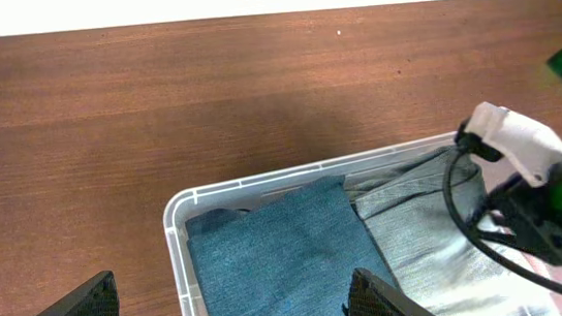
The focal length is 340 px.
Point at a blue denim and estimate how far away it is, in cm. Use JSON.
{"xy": [278, 255], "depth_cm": 31.0}
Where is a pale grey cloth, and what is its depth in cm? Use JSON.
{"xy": [494, 306], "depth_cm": 32.9}
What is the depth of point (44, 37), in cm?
49.6
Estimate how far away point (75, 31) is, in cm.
50.5
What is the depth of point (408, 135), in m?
0.51
